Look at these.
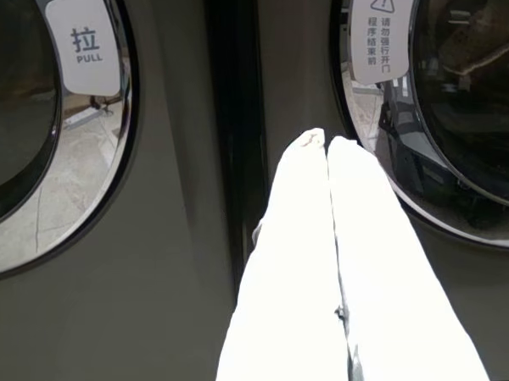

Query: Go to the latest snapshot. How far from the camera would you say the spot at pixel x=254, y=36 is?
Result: ~0.54 metres
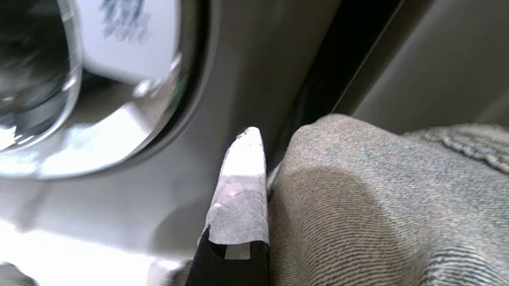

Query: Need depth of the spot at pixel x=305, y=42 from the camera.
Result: ~0.24 metres
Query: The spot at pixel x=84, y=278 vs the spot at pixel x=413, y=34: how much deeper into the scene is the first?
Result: ~0.46 metres
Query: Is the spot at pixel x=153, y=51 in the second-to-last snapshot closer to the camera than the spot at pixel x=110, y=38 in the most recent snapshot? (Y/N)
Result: N
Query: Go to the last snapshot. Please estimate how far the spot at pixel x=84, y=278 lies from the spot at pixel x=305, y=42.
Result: ~0.61 metres
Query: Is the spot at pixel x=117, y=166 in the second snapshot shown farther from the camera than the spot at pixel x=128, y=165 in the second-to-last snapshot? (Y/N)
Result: N
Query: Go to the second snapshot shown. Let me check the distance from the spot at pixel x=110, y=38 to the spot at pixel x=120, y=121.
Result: ~0.09 metres
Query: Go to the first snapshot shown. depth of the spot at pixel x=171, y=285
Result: ~0.71 metres
